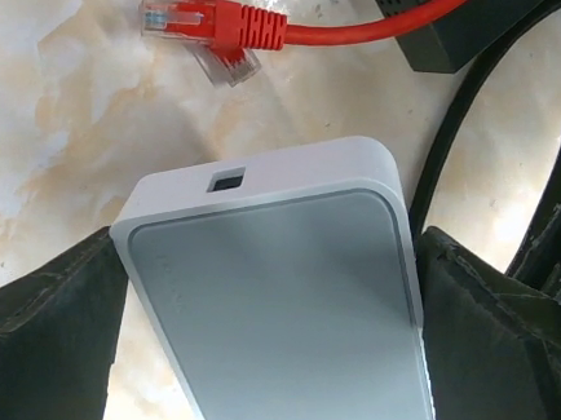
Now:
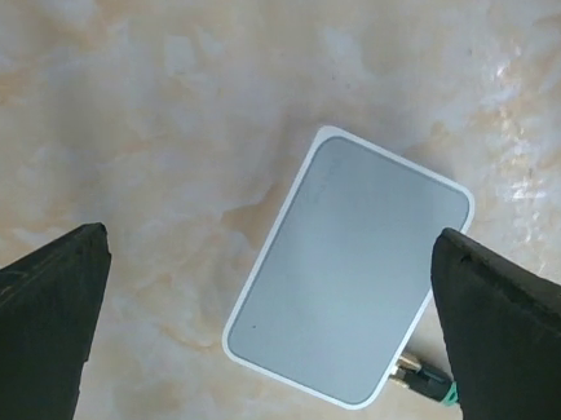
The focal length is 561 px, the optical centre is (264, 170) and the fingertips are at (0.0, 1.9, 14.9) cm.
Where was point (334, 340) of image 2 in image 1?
out of view
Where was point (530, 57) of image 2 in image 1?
[60, 88]
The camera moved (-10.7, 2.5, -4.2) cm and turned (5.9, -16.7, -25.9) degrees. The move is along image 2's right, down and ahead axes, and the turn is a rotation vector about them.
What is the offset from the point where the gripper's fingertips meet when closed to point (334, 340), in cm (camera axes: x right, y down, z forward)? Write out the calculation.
In image 1: out of view, so can't triangulate
Depth ≈ 22.6 cm
Right of the camera = (x - centre x) · depth / focal length = (334 - 264) · 22.6 / 561 = 2.8 cm
Down from the camera = (y - centre y) · depth / focal length = (340 - 170) · 22.6 / 561 = 6.8 cm
Offset = (right, down, depth) - fingertips = (2.8, 6.8, 22.6) - (0.0, 1.9, 14.9) = (2.8, 4.9, 7.7) cm
Between the fingers? no
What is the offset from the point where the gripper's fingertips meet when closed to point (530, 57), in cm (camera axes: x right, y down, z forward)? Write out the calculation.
In image 1: (60, 88)
Lens distortion: small
With the camera's turn undone = (60, 88) rotated by (-5.9, 16.7, 25.9) degrees = (268, 107)
Disparity in x = 268 - 530 = -262 px
Pixels from centre = 268 - 264 = 4 px
Depth = (focal length · move right - pixels from centre · move ahead) / disparity = (561 · (-10.7) - 4 · (-4.2)) / (-262) = (-6002.7 - (-16.8)) / (-262) = -5985.9 / (-262) = 22.8 cm
Right of the camera = (x - centre x) · depth / focal length = (530 - 264) · 22.8 / 561 = 10.8 cm
Down from the camera = (y - centre y) · depth / focal length = (57 - 170) · 22.8 / 561 = -4.6 cm
Offset = (right, down, depth) - fingertips = (10.8, -4.6, 22.8) - (0.0, 1.9, 14.9) = (10.8, -6.5, 7.9) cm
Between the fingers? no
